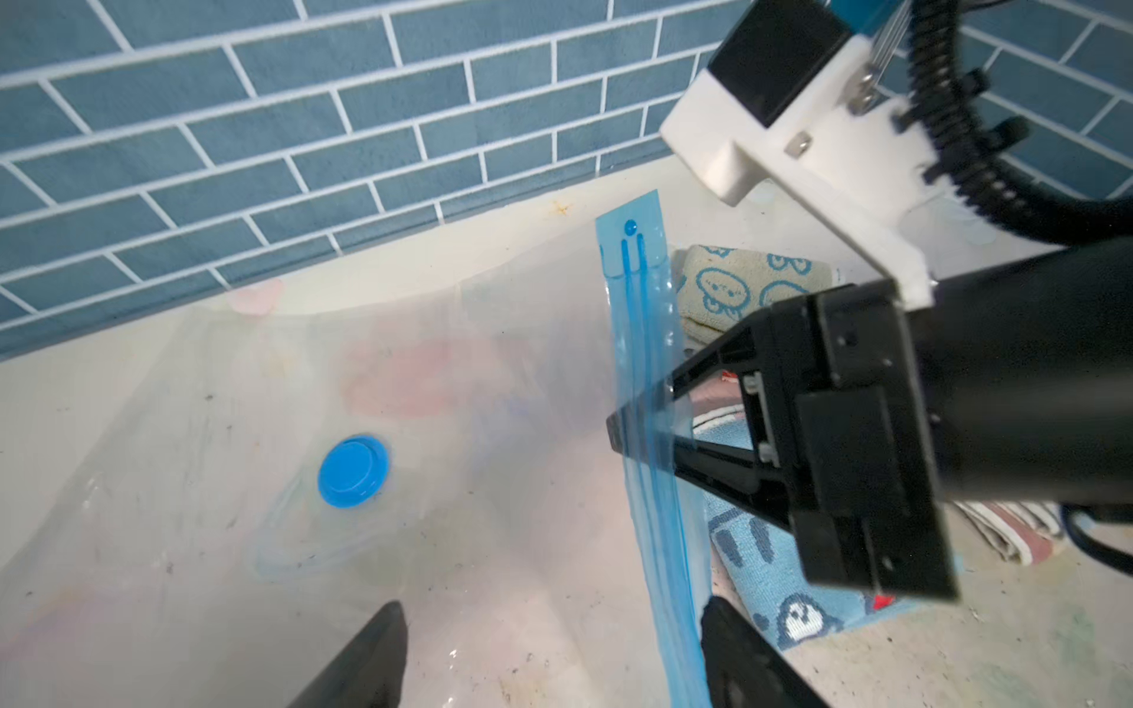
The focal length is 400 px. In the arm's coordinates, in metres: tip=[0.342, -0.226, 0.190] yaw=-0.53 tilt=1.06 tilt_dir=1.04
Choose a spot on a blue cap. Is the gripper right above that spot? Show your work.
Blue cap: at (356, 463)
Going straight down, the gripper lands at: (553, 640)
Gap right in the image ≈ -0.141 m
Gap up in the image ≈ 0.100 m
Image right, in the arm's axes = (cos(yaw), sin(yaw)) = (cos(-0.53), sin(-0.53)) = (0.863, -0.506)
Image up, in the arm's axes = (-sin(yaw), cos(yaw)) = (0.506, 0.863)
Move = gap right · image right + gap up · image up = -0.141 · (0.863, -0.506) + 0.100 · (0.506, 0.863) = (-0.071, 0.158) m
New position = tip + move = (0.342, -0.226) + (-0.071, 0.158) = (0.271, -0.068) m
Length of the move = √((-0.071)² + 0.158²) = 0.173 m
Lined up (within 0.02 m)? 0.173 ≥ 0.02, so no
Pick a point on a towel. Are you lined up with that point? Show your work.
Towel: at (729, 281)
Going straight down, the gripper lands at: (553, 640)
Gap right in the image ≈ 0.154 m
Gap up in the image ≈ 0.247 m
Image right, in the arm's axes = (cos(yaw), sin(yaw)) = (cos(-0.53), sin(-0.53)) = (0.863, -0.506)
Image up, in the arm's axes = (-sin(yaw), cos(yaw)) = (0.506, 0.863)
Move = gap right · image right + gap up · image up = 0.154 · (0.863, -0.506) + 0.247 · (0.506, 0.863) = (0.258, 0.135) m
New position = tip + move = (0.342, -0.226) + (0.258, 0.135) = (0.600, -0.091) m
Length of the move = √(0.258² + 0.135²) = 0.291 m
Lined up (within 0.02 m)? 0.291 ≥ 0.02, so no
